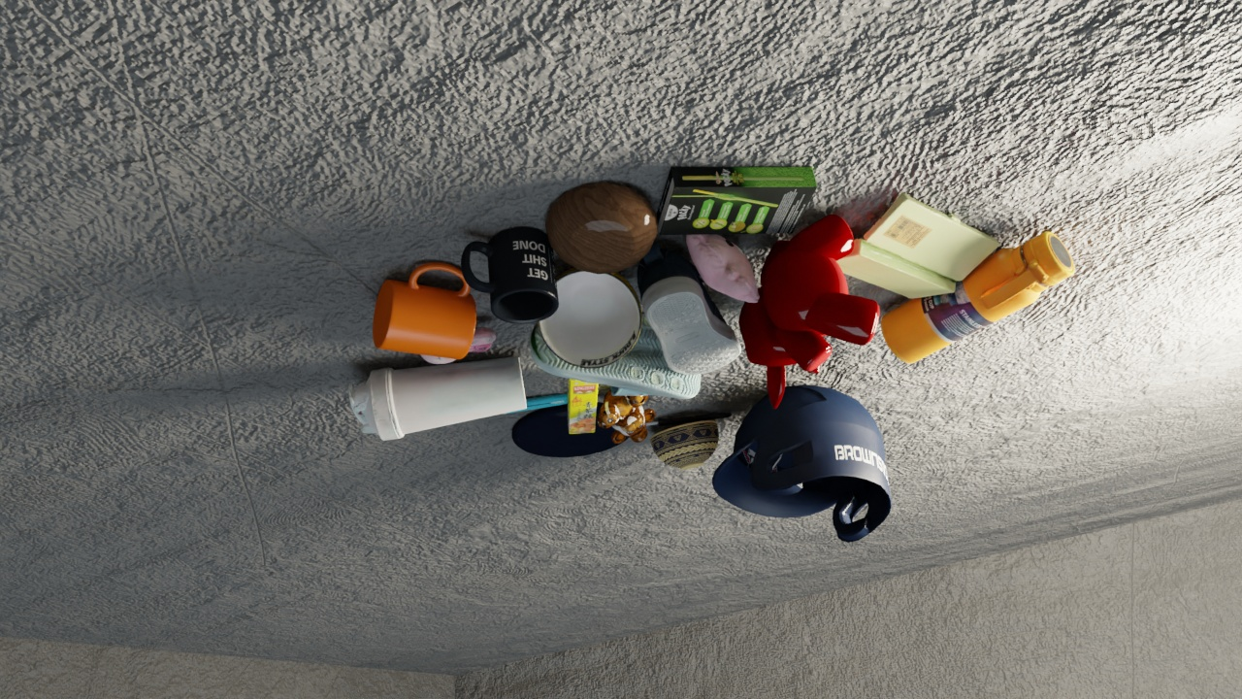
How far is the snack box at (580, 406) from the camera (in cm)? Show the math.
Opposite edges: (583, 381), (579, 434)
Real size parallel to the image plane ~ 7.7 cm
Size in the image = sqrt((583 - 579)**2 + (434 - 381)**2) = 53 px
Focal length ~ 890 px
Distance from the camera = focal length * real size / size in the image = 890 * 7.7 / 53 = 129.3 cm
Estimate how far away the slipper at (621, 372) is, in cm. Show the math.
Opposite edges: (532, 358), (701, 376)
Real size parallel to the image plane ~ 21.3 cm
Size in the image = sqrt((701 - 532)**2 + (376 - 358)**2) = 170 px
Distance from the camera = focal length * real size / size in the image = 890 * 21.3 / 170 = 111.5 cm
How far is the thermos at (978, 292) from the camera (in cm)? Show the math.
Opposite edges: (885, 342), (1067, 250)
Real size parallel to the image plane ~ 25.4 cm
Size in the image = sqrt((1067 - 885)**2 + (342 - 250)**2) = 204 px
Distance from the camera = focal length * real size / size in the image = 890 * 25.4 / 204 = 110.8 cm
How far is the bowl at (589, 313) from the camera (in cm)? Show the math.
Opposite edges: (537, 324), (641, 324)
Real size parallel to the image plane ~ 12.0 cm
Size in the image = 641 - 537 = 104 px
Distance from the camera = focal length * real size / size in the image = 890 * 12.0 / 104 = 102.7 cm
